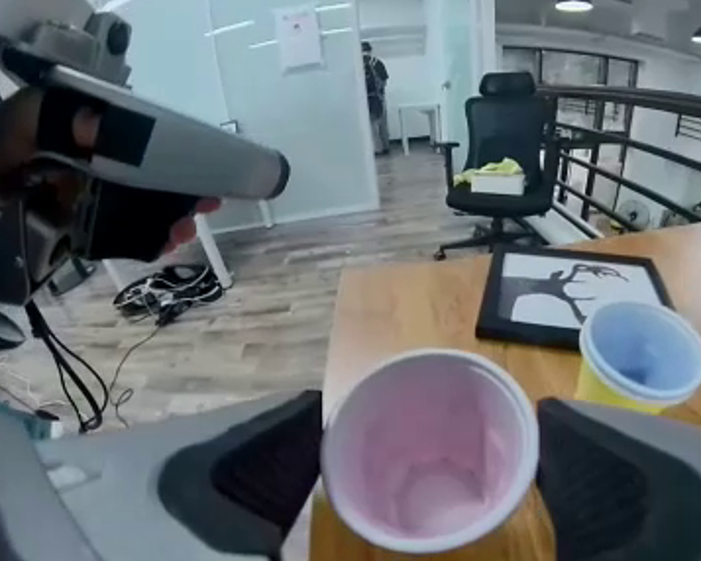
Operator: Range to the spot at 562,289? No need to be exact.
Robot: Roughly 26 cm from the viewpoint.
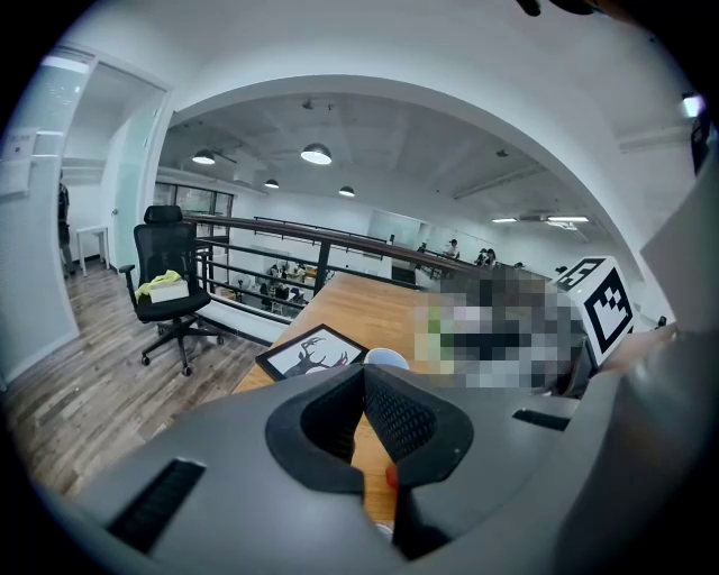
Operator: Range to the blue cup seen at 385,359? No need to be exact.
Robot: Roughly 30 cm from the viewpoint.
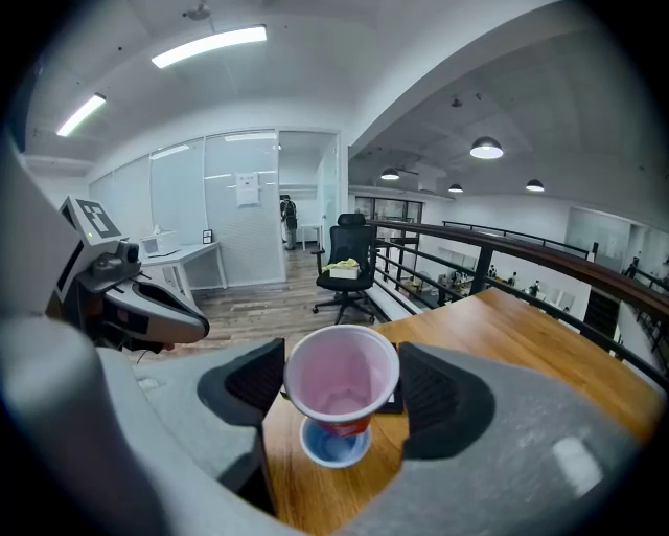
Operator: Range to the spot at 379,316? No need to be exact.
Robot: Roughly 164 cm from the viewpoint.
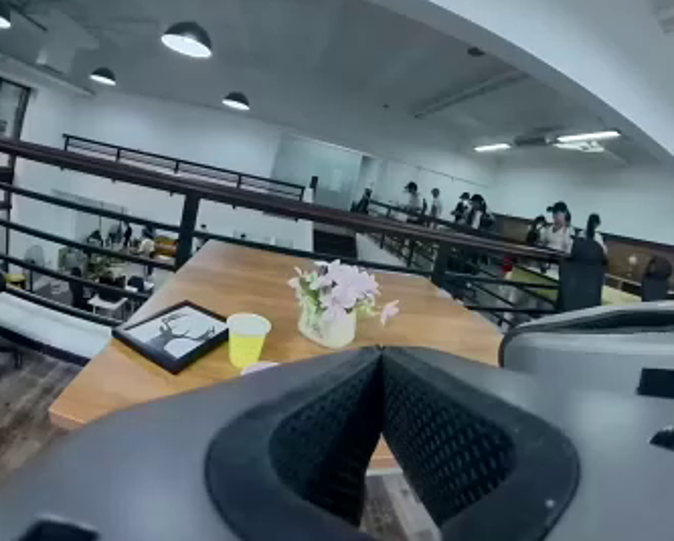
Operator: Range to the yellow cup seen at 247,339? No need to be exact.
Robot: Roughly 52 cm from the viewpoint.
